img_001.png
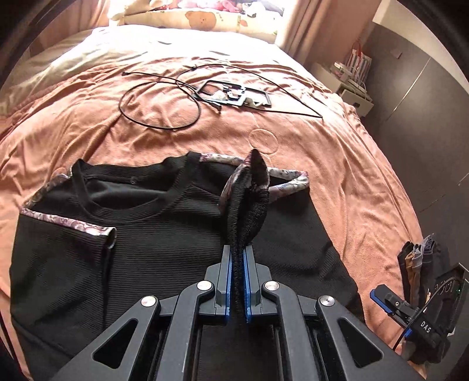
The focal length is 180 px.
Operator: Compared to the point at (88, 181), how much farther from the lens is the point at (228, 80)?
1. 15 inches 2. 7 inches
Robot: 2
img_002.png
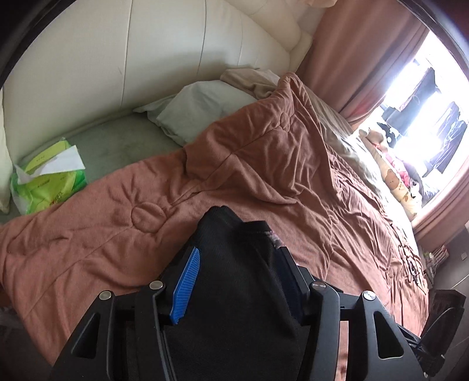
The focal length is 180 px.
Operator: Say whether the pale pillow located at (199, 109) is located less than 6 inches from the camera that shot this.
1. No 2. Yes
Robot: 1
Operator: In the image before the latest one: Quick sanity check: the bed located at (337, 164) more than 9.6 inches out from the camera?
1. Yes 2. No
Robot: 1
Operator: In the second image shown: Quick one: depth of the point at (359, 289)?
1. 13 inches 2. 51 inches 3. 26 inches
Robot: 1
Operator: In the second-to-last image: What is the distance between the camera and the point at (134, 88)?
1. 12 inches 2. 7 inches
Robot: 1
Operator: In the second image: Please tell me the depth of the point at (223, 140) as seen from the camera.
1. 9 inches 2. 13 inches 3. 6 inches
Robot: 2
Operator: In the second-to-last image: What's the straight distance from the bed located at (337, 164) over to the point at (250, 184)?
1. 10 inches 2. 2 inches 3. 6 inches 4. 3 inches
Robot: 1
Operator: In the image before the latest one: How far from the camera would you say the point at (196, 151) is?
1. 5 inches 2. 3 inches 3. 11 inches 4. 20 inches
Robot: 3
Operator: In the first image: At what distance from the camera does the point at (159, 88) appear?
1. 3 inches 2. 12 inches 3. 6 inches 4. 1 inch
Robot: 2
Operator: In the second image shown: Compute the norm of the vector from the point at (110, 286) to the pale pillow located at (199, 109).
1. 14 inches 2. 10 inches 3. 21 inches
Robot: 1
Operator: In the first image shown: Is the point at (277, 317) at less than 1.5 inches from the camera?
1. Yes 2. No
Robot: 2
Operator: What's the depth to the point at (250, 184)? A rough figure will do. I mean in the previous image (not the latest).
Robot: 5 inches
